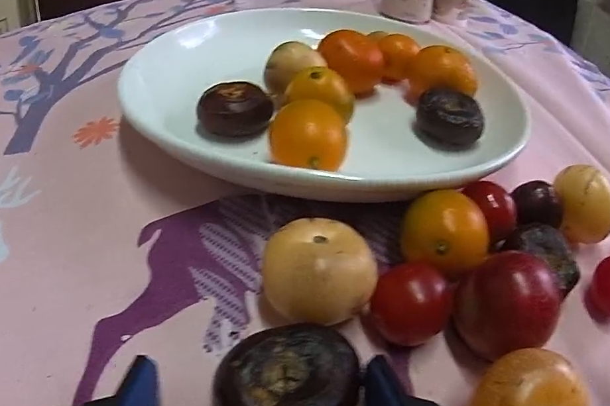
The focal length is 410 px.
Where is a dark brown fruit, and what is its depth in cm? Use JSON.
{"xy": [288, 387], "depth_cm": 10.9}
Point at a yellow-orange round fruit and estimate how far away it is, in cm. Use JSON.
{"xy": [531, 399], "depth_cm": 9.4}
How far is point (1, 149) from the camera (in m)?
0.241
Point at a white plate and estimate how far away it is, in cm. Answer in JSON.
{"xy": [388, 162], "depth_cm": 20.1}
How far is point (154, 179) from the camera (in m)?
0.208
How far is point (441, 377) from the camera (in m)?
0.133
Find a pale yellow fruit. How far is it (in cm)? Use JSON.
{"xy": [317, 267], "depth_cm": 12.7}
